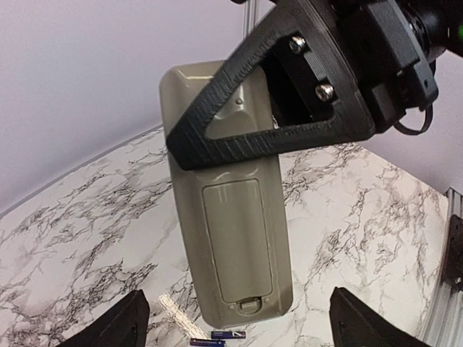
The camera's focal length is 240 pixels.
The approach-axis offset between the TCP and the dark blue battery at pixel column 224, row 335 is 0.09 metres.
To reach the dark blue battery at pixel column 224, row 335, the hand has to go left.
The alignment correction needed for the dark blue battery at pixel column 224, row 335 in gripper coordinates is 0.02 metres to the left and 0.20 metres down.
